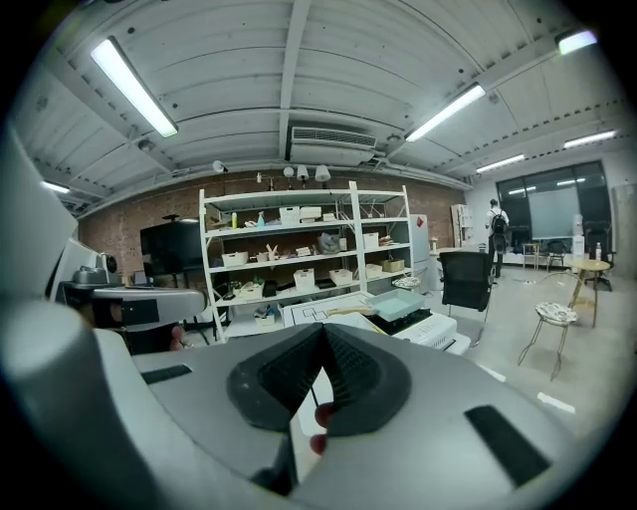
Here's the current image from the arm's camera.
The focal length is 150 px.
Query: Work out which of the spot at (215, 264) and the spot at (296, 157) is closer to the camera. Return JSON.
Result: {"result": "spot at (215, 264)"}
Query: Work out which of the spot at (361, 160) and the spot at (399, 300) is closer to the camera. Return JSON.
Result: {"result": "spot at (399, 300)"}
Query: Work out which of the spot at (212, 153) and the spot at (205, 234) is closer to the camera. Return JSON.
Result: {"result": "spot at (205, 234)"}
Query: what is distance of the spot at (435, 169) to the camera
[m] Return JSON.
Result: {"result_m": 3.26}
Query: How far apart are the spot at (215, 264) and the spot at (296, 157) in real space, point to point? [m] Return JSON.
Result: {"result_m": 2.05}
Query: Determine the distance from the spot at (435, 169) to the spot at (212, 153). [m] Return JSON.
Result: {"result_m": 5.28}
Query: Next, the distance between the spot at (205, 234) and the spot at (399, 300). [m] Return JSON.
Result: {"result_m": 2.12}
